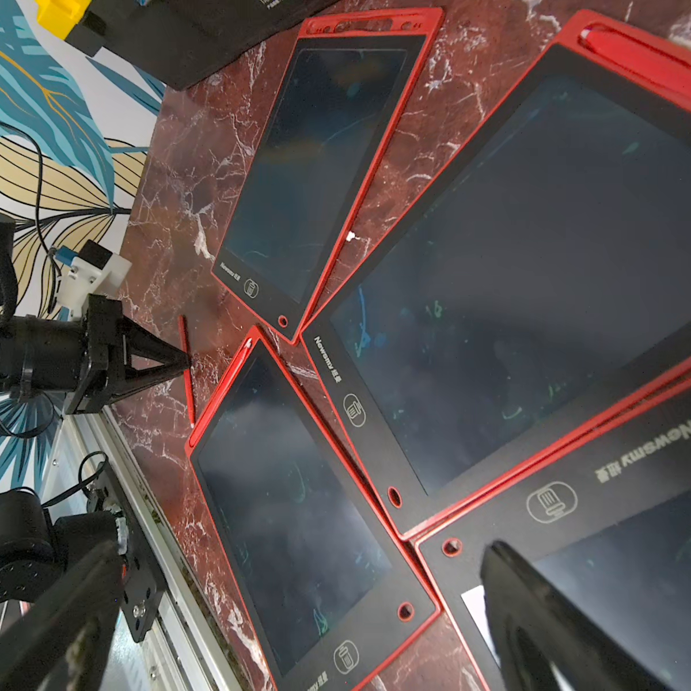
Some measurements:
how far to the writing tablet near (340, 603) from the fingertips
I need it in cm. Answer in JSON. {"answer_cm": 17.4}
